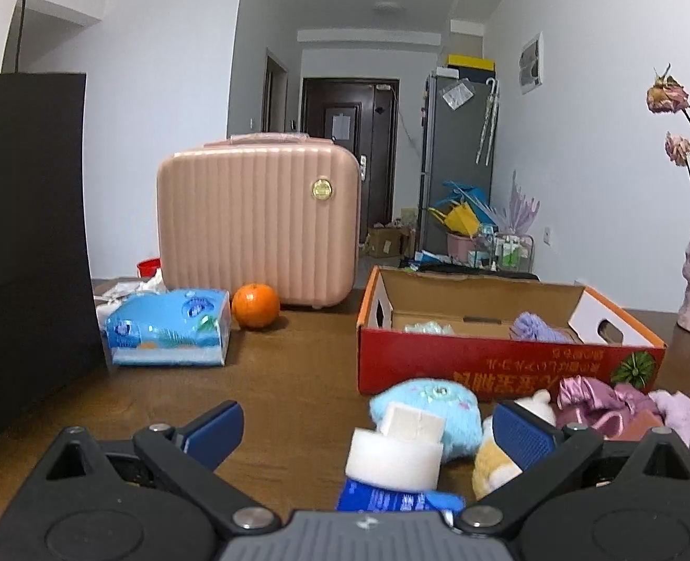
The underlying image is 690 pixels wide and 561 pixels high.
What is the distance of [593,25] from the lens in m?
1.178

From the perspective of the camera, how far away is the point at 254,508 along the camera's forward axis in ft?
0.199

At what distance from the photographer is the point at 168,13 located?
7.612 feet

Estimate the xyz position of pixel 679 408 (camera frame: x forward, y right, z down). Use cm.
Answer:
(22.7, 28.2, 10.4)

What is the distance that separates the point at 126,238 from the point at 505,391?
10.504ft

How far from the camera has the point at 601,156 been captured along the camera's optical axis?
4.166 feet

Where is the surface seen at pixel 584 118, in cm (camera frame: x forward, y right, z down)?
(139.8, 104.2, -74.7)

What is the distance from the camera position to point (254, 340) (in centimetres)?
47.0

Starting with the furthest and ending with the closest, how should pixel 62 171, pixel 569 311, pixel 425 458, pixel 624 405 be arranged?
1. pixel 569 311
2. pixel 62 171
3. pixel 624 405
4. pixel 425 458

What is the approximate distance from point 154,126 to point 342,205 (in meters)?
2.749

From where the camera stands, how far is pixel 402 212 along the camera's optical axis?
15.812 feet

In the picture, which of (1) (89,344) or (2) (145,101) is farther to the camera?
(2) (145,101)

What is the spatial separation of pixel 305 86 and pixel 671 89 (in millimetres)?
4779

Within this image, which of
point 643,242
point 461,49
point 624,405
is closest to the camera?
point 624,405

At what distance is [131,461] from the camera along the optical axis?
81mm

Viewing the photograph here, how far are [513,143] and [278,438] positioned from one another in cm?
263.6

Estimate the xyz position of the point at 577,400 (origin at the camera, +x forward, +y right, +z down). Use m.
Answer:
(0.252, 0.178, 0.090)

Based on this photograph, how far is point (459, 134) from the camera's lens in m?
2.872

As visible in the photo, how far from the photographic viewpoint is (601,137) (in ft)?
4.133

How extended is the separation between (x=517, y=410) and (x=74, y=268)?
420mm

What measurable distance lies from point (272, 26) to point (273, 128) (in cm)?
109.9

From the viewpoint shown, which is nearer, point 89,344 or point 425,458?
point 425,458

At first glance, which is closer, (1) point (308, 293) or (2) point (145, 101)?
(1) point (308, 293)
